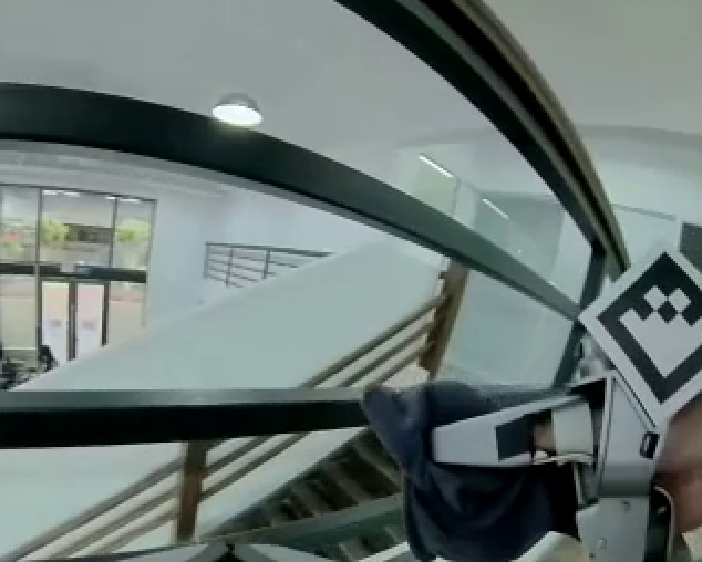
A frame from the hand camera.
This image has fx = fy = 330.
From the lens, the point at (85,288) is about 5.48 m away.
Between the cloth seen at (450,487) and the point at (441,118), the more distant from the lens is the point at (441,118).
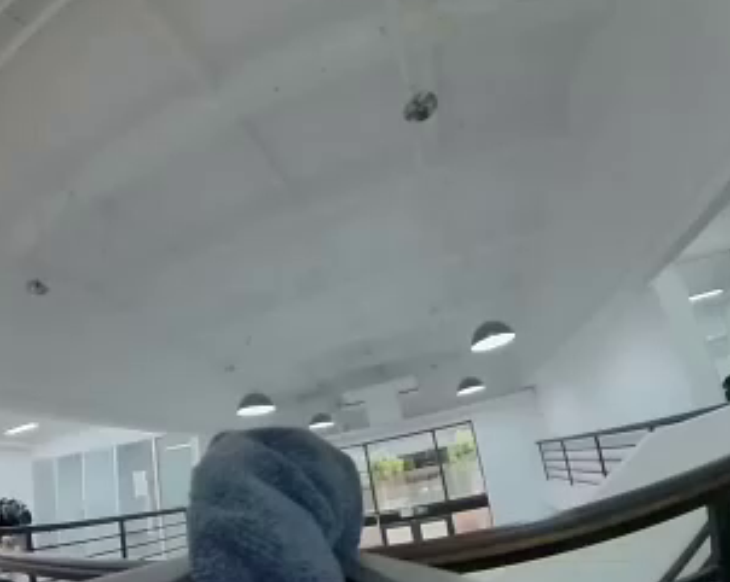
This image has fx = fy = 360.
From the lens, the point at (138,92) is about 2.00 m away.
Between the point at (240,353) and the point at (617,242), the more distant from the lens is the point at (240,353).
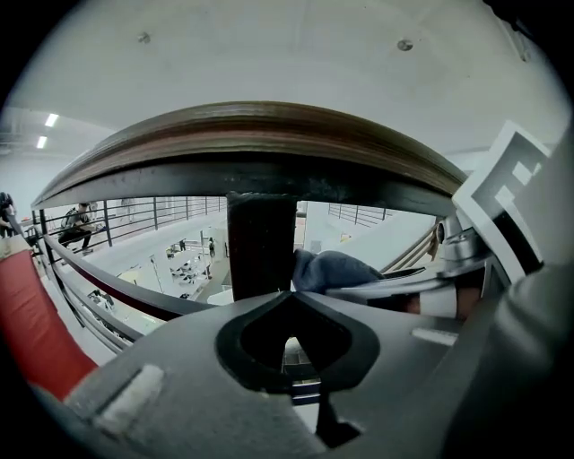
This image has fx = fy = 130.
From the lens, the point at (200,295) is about 3.96 m away.
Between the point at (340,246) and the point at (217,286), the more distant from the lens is the point at (217,286).
